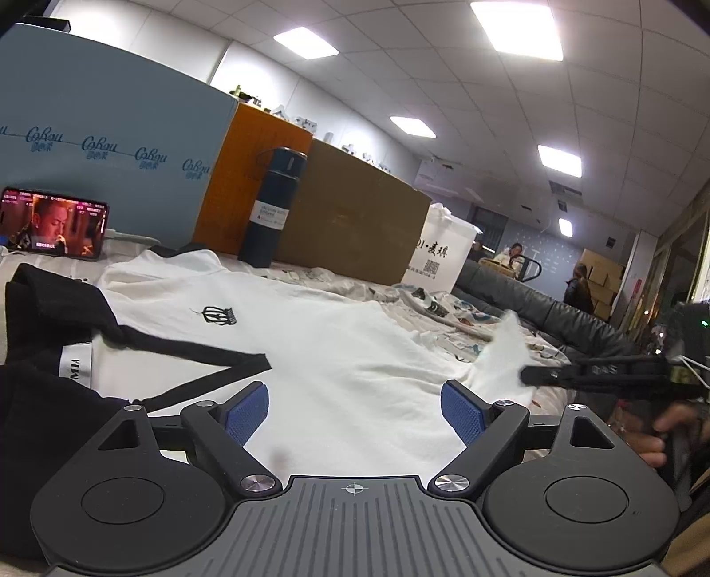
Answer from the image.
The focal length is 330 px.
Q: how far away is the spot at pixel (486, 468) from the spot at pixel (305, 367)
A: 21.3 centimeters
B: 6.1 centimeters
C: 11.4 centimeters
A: A
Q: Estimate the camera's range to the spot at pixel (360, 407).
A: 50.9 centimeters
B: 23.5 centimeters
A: B
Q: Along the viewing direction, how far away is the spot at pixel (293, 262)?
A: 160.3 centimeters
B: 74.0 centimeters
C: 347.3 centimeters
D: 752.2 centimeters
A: B
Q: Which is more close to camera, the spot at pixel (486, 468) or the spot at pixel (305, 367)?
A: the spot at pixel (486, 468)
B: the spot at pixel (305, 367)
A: A
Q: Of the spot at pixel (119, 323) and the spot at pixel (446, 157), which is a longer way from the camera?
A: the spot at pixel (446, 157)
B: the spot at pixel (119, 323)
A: A
